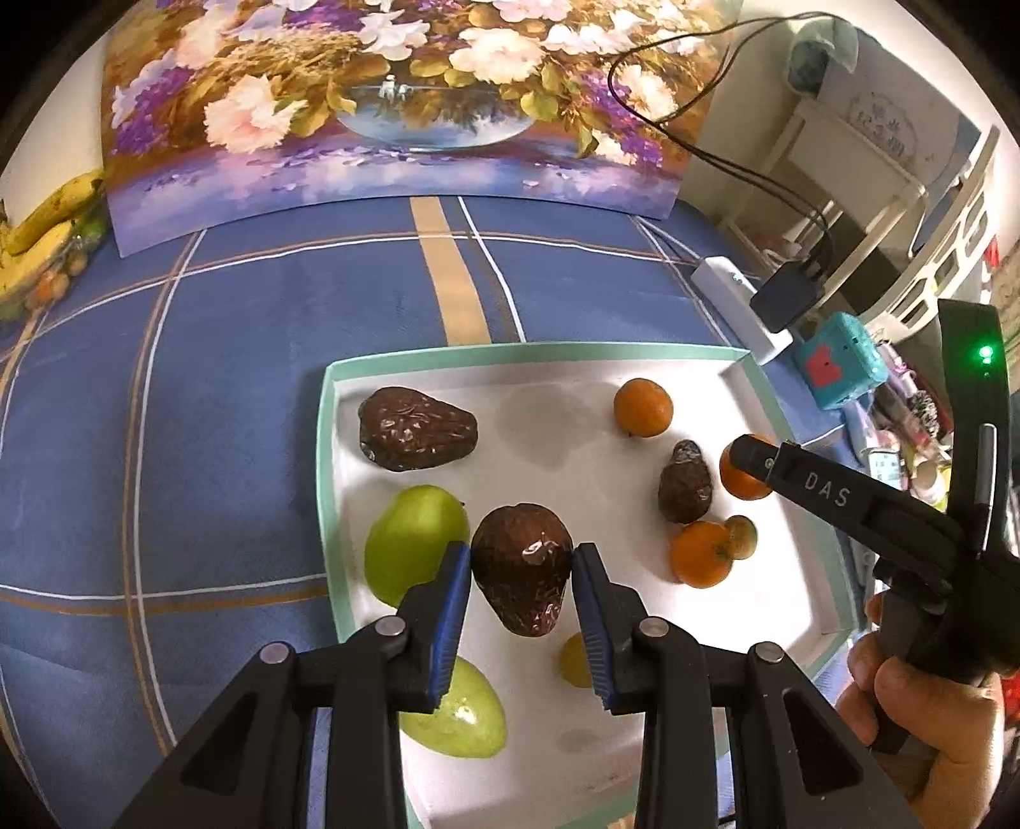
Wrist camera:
length (the big avocado at (417, 429)) - 2.1 inches
breadth of the big avocado at (417, 429) - 1.3 inches
the dark brown avocado at (522, 578) depth from viewpoint - 4.2 inches
the blue checked cloth at (191, 396) → the smaller avocado at (685, 481) length - 10.6 inches
the dark brown avocado at (522, 578)–the white tray at (522, 354) distance - 5.0 inches
